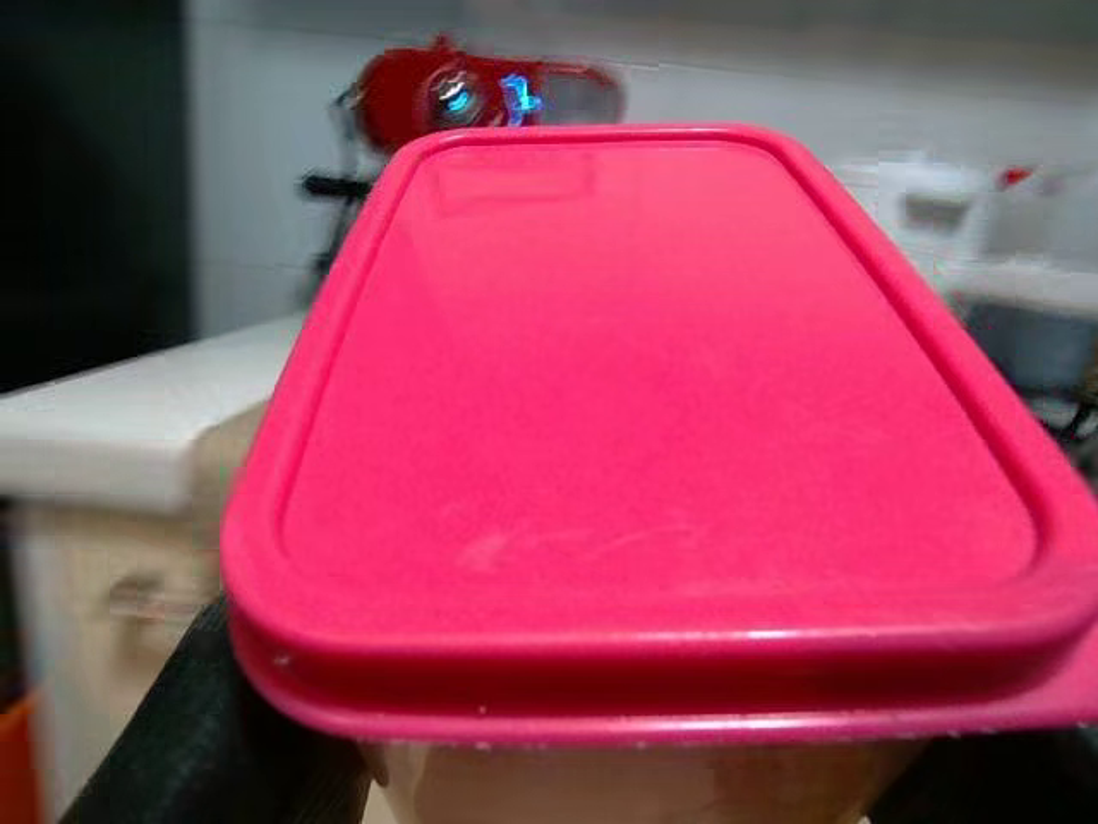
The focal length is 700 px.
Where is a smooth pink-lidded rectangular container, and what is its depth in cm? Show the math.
Pixel: (654, 430)
Endpoints: (258, 435), (1047, 435)
Size in the image = 1047 − 258 = 789 px
Physical size ≈ 6.8 cm
Distance = focal length × physical size / size in the image = 700 × 6.8 / 789 = 6.0 cm
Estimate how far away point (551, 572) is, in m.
0.05
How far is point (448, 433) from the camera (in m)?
0.06
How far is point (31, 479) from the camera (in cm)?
36.0
